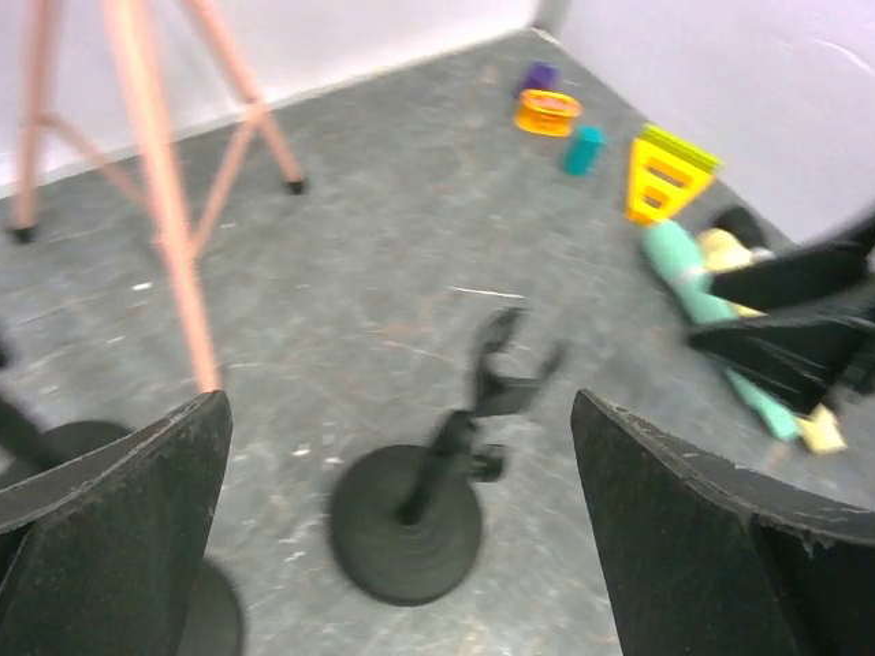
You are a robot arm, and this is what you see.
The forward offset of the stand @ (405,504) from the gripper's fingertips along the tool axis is 3 inches.
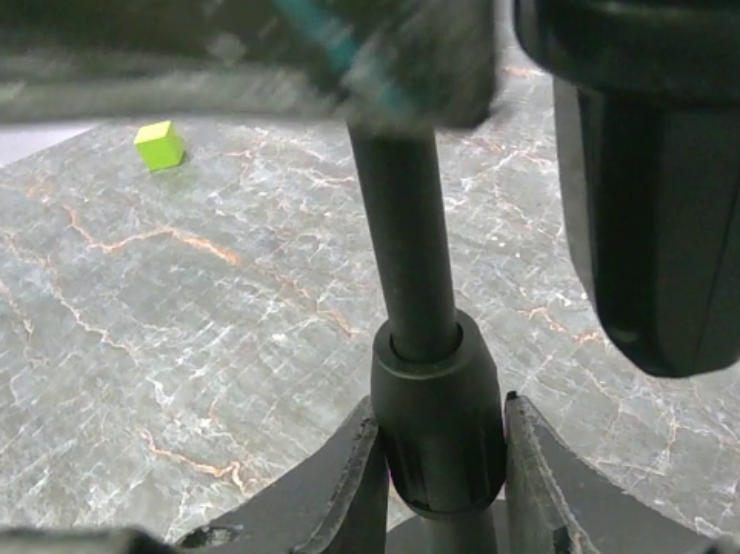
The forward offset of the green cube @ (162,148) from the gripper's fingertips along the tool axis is 13 inches.
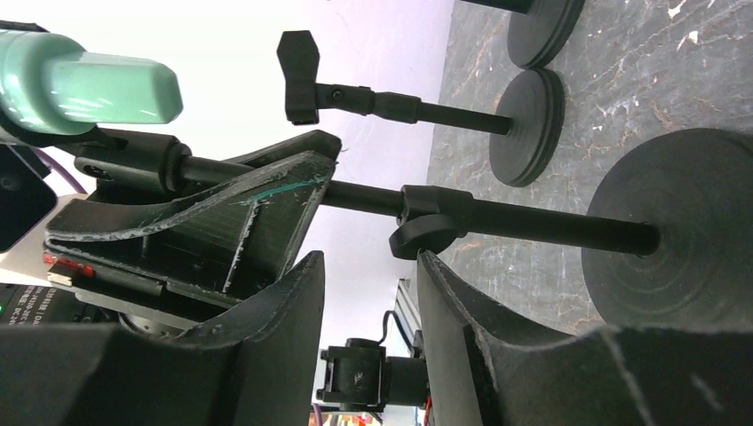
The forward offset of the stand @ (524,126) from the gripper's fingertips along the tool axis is 7 inches.
